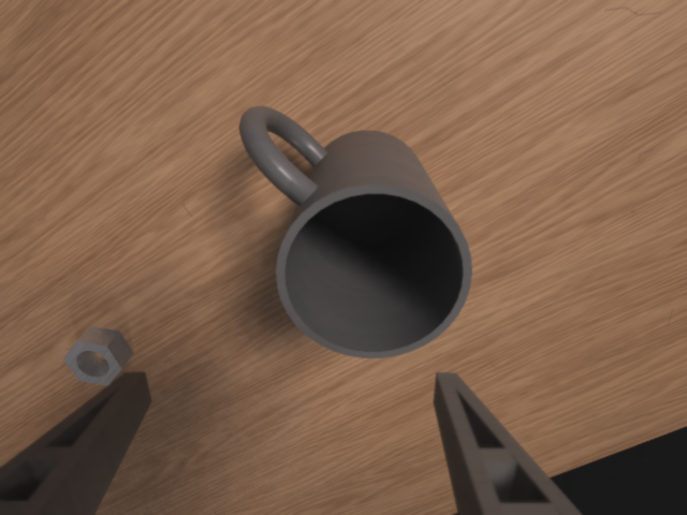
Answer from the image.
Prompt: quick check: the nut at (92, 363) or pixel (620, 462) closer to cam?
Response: Between the nut at (92, 363) and pixel (620, 462), the one that comes first in depth is the nut at (92, 363).

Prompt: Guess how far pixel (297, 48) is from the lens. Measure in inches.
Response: Looking through the camera, pixel (297, 48) is about 8.5 in away.

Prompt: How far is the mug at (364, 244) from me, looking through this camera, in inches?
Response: The mug at (364, 244) lies at roughly 10.0 in from the camera.

